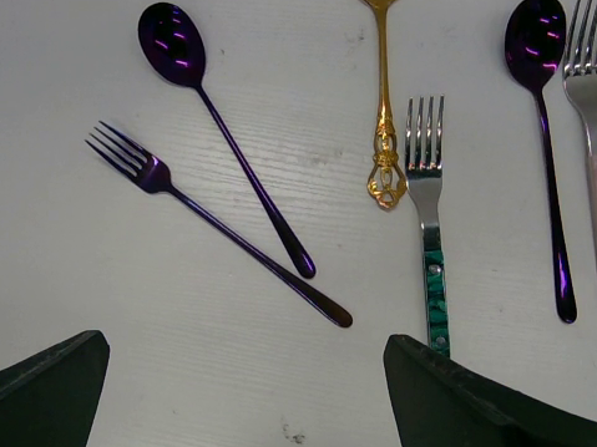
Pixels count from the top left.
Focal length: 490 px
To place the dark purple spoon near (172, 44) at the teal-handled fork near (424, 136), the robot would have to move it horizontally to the right in the image.
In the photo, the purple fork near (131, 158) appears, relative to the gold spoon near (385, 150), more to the left.
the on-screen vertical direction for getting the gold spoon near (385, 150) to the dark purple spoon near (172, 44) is up
